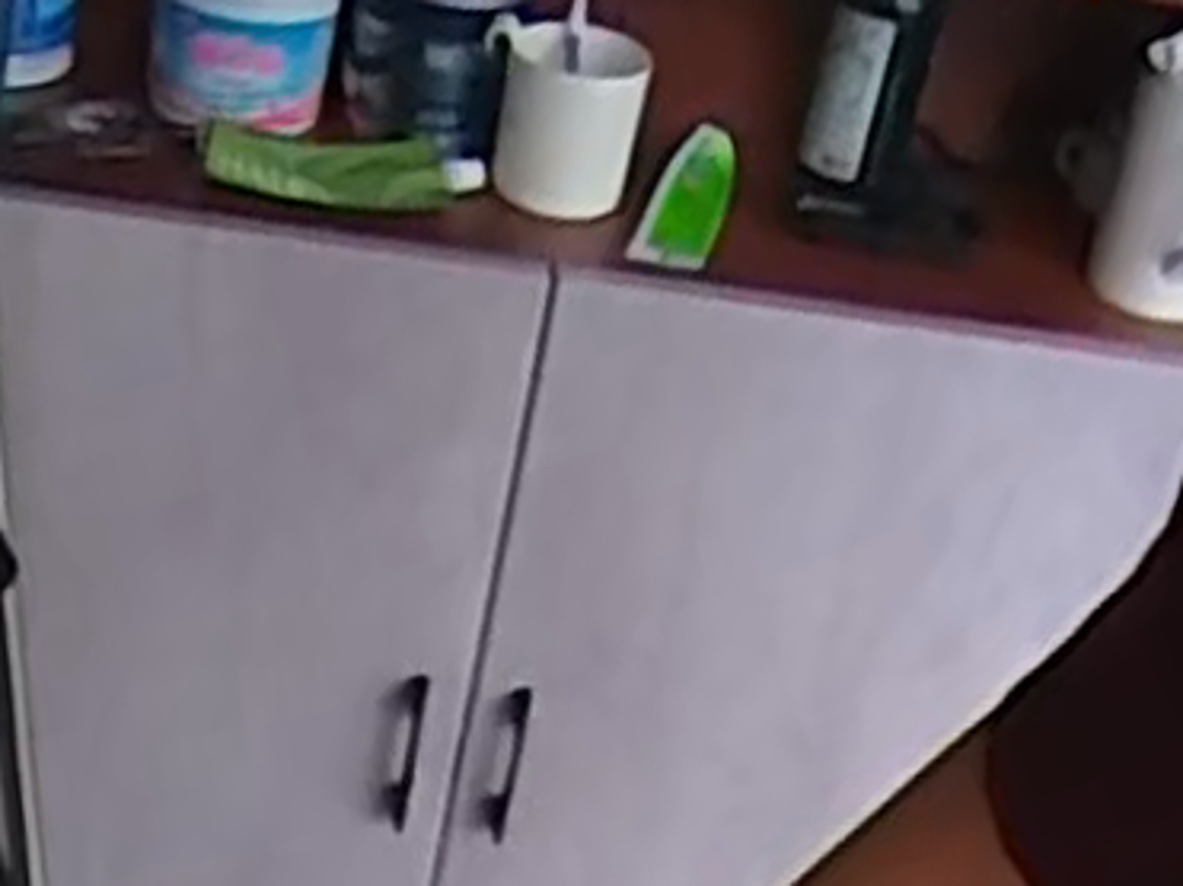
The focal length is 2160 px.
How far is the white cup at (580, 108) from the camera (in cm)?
129.4
